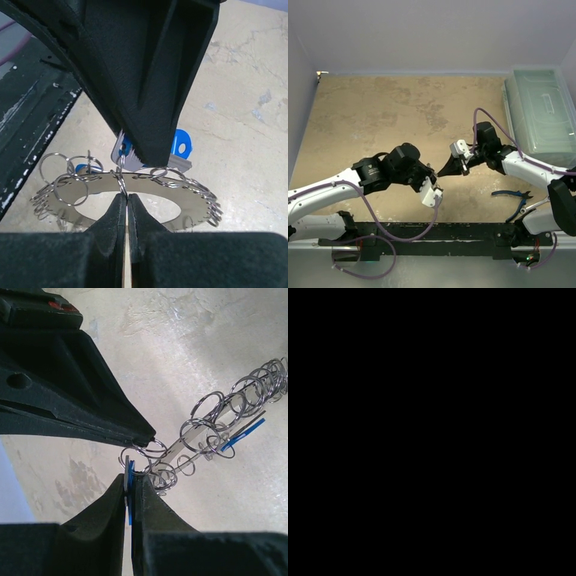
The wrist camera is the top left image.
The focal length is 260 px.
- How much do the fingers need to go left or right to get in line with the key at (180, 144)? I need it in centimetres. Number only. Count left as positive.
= -3.0
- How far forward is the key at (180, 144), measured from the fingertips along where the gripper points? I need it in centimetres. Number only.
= 2.0
